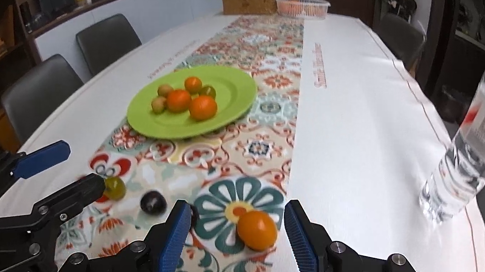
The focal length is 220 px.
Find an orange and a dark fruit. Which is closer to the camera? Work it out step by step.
Orange: at (256, 228), depth ≈ 17.1 cm
Dark fruit: at (154, 204), depth ≈ 20.3 cm
Comparison: 17.1 < 20.3
Closer: orange
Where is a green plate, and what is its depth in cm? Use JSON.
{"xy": [235, 87], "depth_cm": 36.6}
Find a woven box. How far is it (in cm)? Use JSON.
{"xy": [262, 4], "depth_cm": 86.7}
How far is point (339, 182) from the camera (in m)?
0.23
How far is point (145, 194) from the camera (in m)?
0.21
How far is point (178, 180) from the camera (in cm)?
24.7
